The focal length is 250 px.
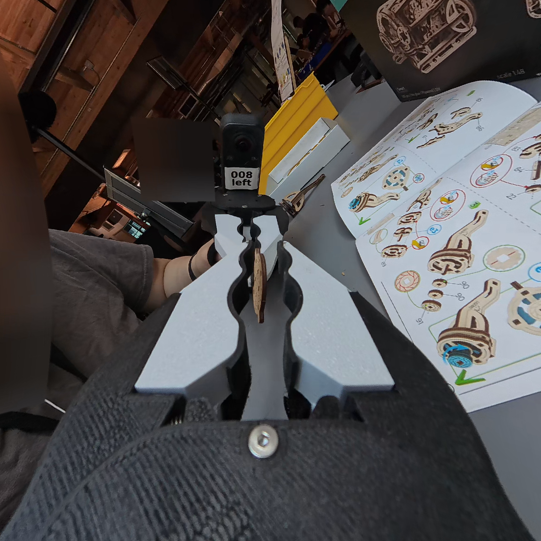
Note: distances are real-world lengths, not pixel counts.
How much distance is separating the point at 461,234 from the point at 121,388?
0.173 m

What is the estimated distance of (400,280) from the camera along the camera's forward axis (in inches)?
6.21

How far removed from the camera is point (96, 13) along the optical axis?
3.546m

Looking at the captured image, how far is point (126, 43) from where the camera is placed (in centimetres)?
396.9

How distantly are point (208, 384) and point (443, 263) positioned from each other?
0.460ft

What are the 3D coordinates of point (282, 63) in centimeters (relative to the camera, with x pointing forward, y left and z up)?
(114.4, -5.6, 95.5)

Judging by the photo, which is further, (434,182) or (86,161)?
(86,161)

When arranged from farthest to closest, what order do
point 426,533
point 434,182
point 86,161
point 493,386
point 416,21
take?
point 86,161, point 416,21, point 434,182, point 493,386, point 426,533

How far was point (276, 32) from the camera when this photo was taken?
43.41 inches

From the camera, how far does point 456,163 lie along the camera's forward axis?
7.35 inches

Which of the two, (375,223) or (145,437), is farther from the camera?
(375,223)

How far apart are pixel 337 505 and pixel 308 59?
507.2 centimetres

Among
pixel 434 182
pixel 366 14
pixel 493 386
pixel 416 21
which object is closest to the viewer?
pixel 493 386

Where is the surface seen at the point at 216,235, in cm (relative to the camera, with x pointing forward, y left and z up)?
(22.0, 4.7, 3.1)

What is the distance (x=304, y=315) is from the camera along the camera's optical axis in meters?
0.085

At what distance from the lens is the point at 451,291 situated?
0.432ft

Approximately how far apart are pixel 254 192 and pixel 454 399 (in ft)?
0.924

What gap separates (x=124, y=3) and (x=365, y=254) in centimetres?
582.0

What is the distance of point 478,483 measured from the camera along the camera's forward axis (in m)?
0.049

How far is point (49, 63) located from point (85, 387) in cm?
461.5

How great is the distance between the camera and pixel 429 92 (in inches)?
10.98

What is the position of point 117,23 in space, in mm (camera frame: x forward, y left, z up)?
(3836, 2396, 3868)

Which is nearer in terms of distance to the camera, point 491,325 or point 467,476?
point 467,476
